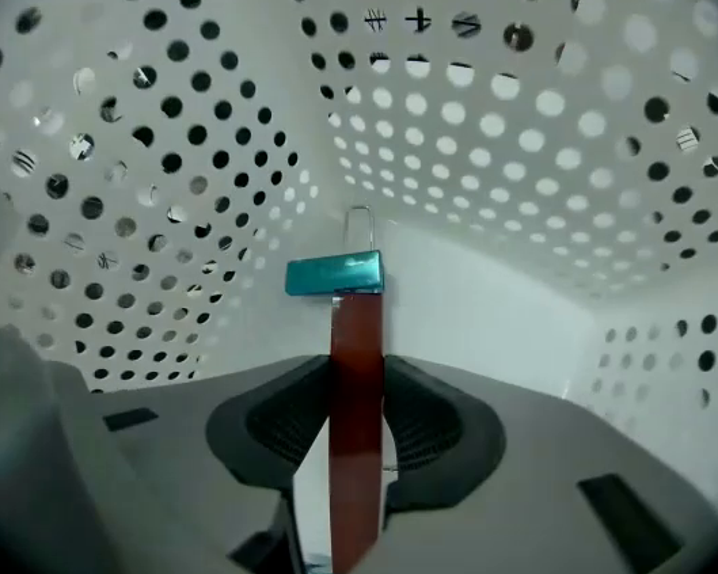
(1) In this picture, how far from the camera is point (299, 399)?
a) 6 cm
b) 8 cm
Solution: b
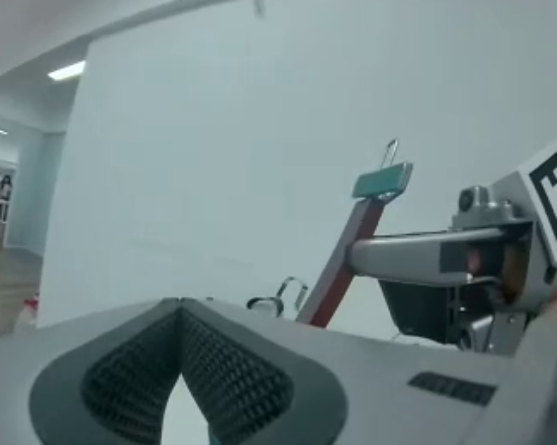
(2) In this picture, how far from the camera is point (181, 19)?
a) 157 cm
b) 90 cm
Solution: b
